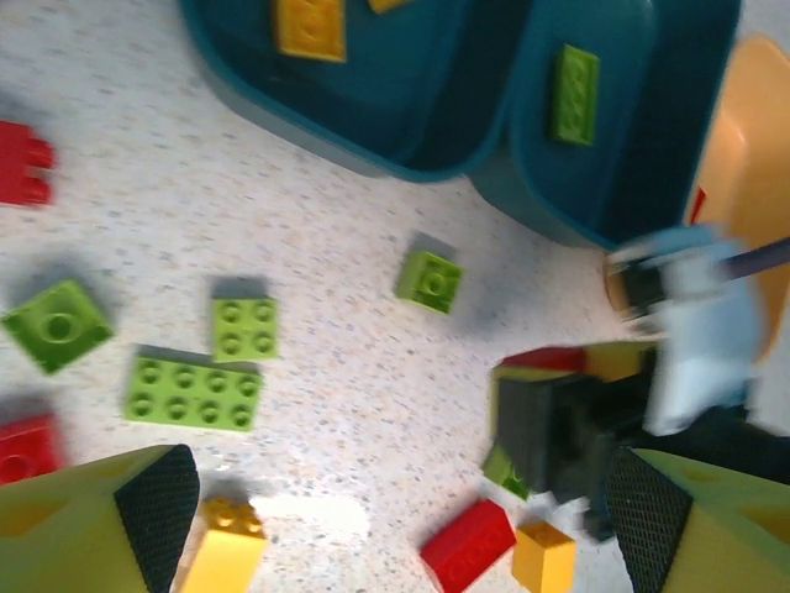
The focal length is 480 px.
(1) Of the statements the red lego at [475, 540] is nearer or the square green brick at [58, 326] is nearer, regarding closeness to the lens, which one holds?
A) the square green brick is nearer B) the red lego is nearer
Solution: A
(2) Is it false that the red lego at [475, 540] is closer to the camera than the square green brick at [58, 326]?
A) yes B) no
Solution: A
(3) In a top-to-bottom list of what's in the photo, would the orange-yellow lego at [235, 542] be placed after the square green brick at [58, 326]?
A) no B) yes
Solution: B
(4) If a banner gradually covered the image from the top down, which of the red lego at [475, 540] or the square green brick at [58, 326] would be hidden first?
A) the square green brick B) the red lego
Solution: A
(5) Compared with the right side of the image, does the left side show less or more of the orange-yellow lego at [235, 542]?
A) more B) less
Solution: A
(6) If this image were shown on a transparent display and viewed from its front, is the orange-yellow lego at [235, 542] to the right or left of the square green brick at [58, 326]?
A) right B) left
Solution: A
